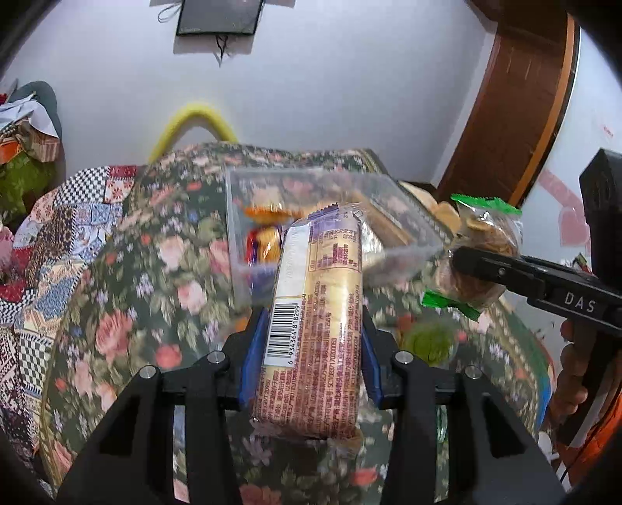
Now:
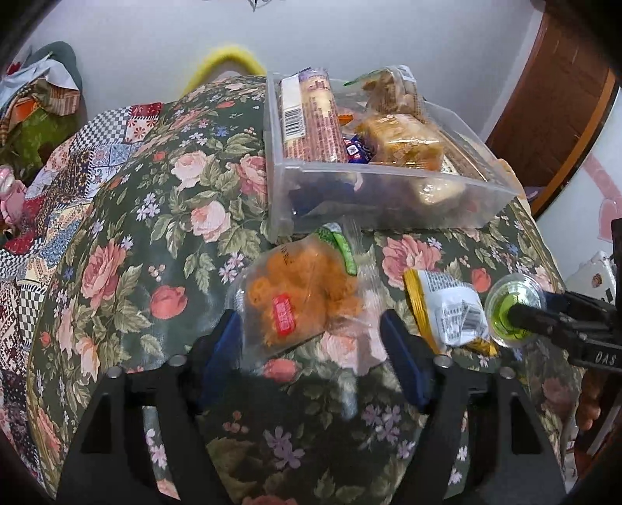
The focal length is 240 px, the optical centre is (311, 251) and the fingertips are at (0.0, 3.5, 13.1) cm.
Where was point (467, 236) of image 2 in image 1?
[395, 288]
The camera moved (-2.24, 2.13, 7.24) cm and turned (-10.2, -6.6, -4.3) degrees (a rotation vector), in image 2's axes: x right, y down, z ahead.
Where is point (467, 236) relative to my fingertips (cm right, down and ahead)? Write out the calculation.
Match in image 1: (395, 288)
Lens distortion: too large to triangulate
Depth by eye ≈ 21.2 cm
Right of the camera ≈ 16.4 cm
Down from the camera ≈ -1.5 cm
From the fingertips = (right, down, depth) - fingertips = (16.4, -1.5, 21.2) - (0.0, 3.5, 13.1) = (16.4, -5.0, 8.1) cm
Between the fingers? no
